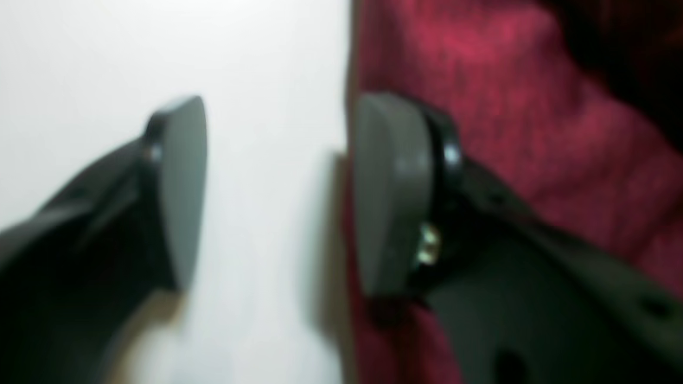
Which has more distance from the camera: the surface at (320, 273) or the surface at (134, 53)? Answer in JSON.
=> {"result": "surface at (320, 273)"}
What's the depth to the surface at (309, 28)? Report lengths in centimeters. Answer in JSON.
=> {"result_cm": 12.4}
please estimate depth for the surface at (637, 145)
Report lengths in centimeters. Answer in JSON.
=> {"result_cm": 15.3}
What is the distance between the surface at (637, 145) and the surface at (134, 53), measured point to point? Report lengths in centimeters. Answer in JSON.
=> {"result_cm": 14.9}
What distance is there between the surface at (550, 45) and the surface at (255, 137)? Report lengths in centimeters. Answer in JSON.
=> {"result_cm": 9.2}
Which is further into the scene, the surface at (255, 137) or the surface at (550, 45)? Answer in JSON.
=> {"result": "surface at (550, 45)"}
distance the surface at (309, 28) and the surface at (46, 35)
Report lengths in centimeters. Answer in JSON.
=> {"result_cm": 6.6}
What depth does the camera see the surface at (46, 35) at? Report lengths in centimeters. Answer in JSON.
=> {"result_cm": 10.4}
